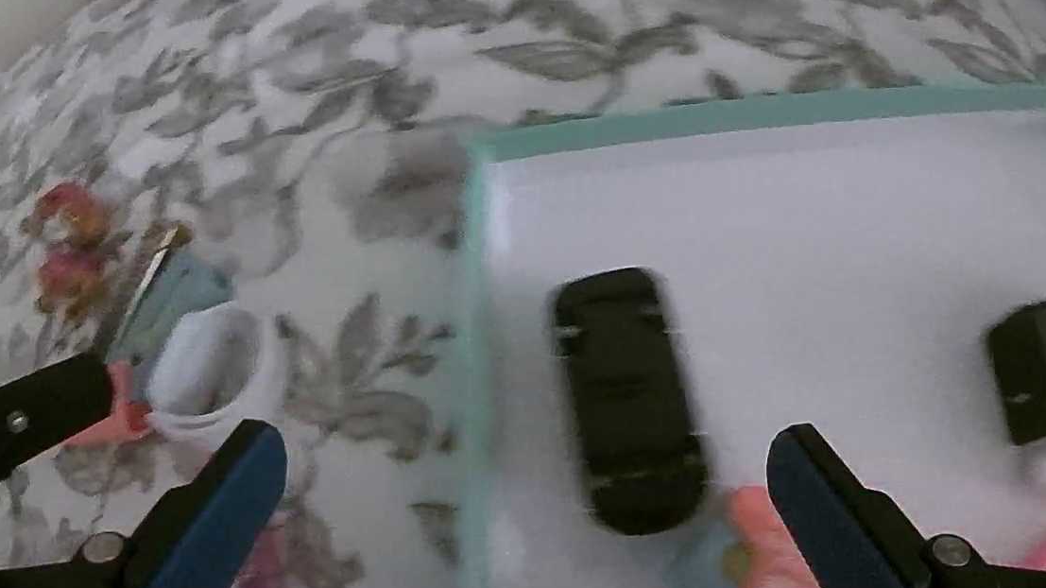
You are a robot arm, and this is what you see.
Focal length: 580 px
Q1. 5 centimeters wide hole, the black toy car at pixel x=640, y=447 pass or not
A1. Yep.

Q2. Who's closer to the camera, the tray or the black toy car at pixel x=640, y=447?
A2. The black toy car.

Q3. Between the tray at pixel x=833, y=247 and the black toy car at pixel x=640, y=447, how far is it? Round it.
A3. 10 centimeters.

